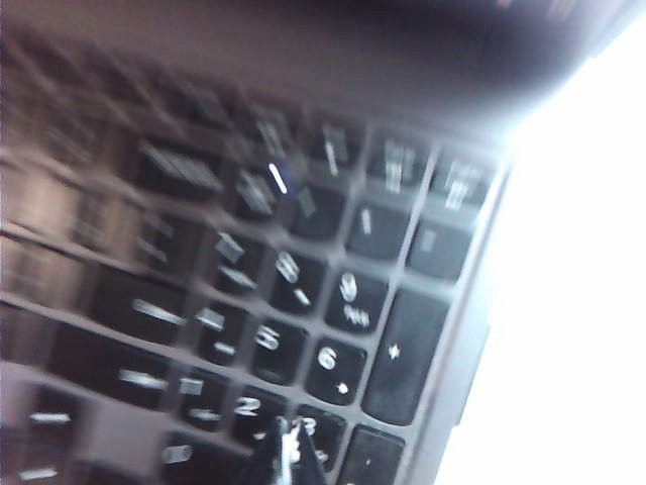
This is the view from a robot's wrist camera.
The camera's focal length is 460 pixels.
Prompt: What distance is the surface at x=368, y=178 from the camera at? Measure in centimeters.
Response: 11.5

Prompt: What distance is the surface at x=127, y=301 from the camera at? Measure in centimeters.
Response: 12.5

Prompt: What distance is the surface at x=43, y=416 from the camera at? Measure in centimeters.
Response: 13.1

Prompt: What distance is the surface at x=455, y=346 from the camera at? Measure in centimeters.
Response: 11.7

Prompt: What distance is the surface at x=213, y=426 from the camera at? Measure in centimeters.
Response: 12.6

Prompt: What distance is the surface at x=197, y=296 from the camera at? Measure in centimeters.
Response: 12.3

